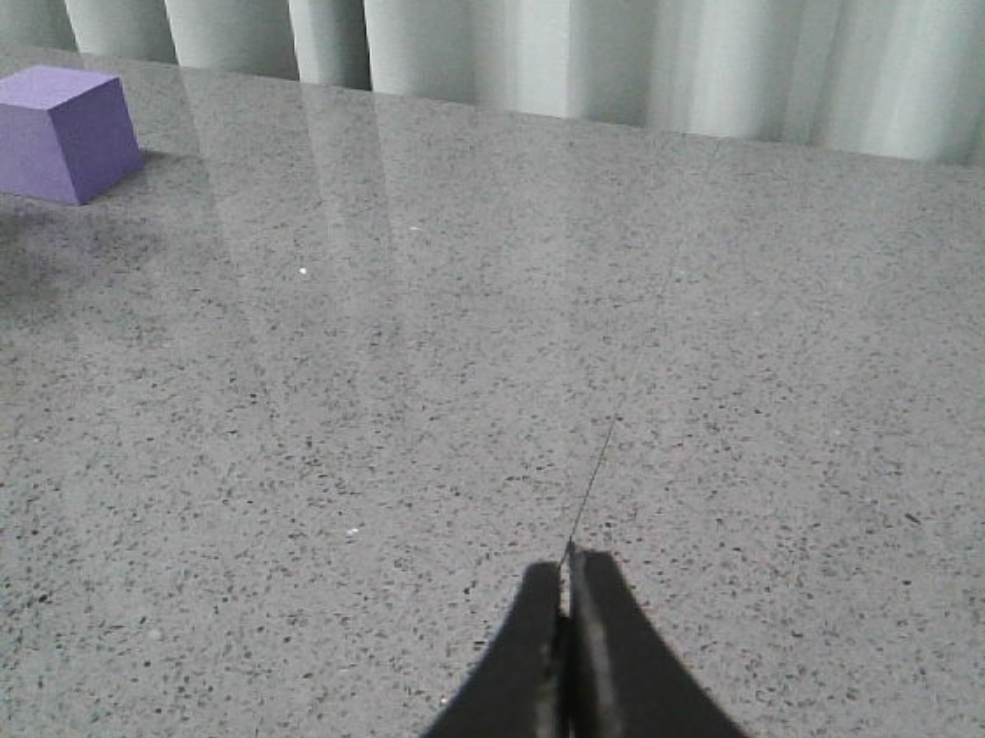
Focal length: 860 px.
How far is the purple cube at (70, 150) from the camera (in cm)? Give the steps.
True span ≈ 8.3 cm
Edge pixels: (70, 69), (70, 202)
Span in the image = 202 - 69 = 133 px
Distance from the camera = focal length * true span / span in the image = 860 * 8.3 / 133 = 53.7 cm
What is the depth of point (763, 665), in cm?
28.3
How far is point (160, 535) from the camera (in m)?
0.321
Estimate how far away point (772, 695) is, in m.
0.274
